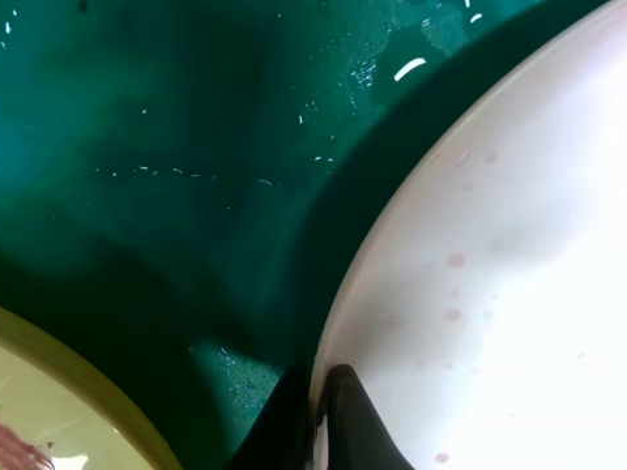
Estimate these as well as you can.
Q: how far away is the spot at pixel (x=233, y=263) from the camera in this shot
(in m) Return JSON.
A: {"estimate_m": 0.089}
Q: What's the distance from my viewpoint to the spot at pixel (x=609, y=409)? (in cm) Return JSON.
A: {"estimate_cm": 11.1}
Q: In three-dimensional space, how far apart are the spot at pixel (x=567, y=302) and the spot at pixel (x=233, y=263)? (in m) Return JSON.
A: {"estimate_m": 0.078}
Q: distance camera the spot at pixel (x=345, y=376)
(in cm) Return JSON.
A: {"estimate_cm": 8.5}
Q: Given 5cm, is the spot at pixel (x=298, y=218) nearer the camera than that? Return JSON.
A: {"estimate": false}
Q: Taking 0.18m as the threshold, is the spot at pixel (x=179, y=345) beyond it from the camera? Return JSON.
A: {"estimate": false}
